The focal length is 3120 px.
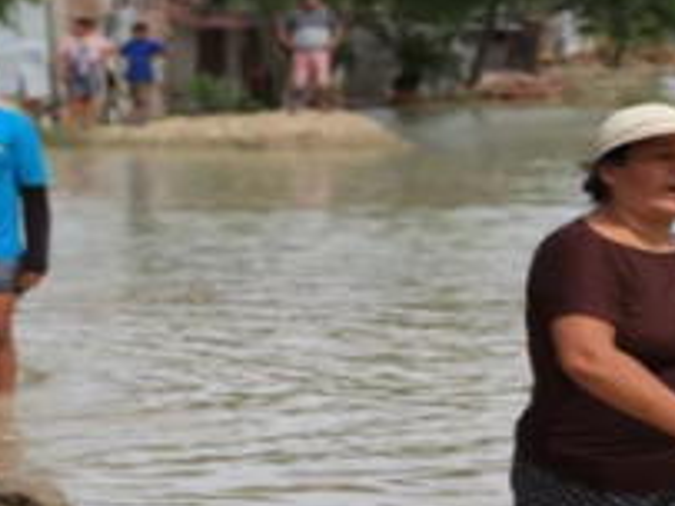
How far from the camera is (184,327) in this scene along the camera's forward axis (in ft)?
49.9

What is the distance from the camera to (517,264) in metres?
19.3

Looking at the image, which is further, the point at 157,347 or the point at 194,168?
the point at 194,168

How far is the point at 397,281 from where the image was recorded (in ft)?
59.0

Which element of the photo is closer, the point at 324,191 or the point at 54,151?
the point at 324,191

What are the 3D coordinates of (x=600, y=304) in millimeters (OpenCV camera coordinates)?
(479, 94, 5724)

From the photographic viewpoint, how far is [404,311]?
16063 mm

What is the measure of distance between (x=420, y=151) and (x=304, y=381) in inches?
983

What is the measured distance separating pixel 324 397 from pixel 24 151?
154 cm

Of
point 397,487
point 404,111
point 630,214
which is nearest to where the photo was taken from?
point 630,214

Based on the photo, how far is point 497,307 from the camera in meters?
16.3

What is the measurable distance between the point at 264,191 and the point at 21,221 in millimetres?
15372

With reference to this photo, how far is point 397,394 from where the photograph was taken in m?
12.4

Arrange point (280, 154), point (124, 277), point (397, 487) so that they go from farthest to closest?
point (280, 154) > point (124, 277) > point (397, 487)

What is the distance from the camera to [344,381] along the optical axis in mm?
12892

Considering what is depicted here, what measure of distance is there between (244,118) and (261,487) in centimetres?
2830

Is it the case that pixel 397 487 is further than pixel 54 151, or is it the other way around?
pixel 54 151

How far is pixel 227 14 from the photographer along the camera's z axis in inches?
2724

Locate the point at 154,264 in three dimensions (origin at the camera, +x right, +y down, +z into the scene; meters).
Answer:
(-1.13, 0.07, 19.27)

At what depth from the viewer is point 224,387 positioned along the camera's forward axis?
12.7 meters

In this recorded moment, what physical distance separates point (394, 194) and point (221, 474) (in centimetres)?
1740

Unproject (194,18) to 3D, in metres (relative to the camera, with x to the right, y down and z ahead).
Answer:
(-3.10, -5.08, 67.52)

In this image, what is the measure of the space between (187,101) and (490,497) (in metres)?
39.1
